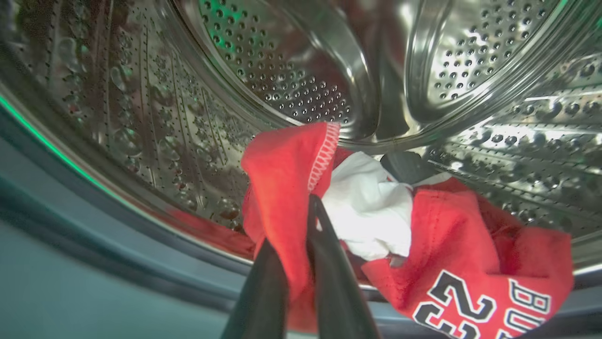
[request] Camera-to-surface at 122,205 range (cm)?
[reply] Approximately 15.7 cm
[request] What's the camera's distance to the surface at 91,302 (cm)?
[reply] Approximately 12.0 cm
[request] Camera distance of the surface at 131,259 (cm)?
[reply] Approximately 14.8 cm
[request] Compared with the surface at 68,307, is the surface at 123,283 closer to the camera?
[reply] Nope
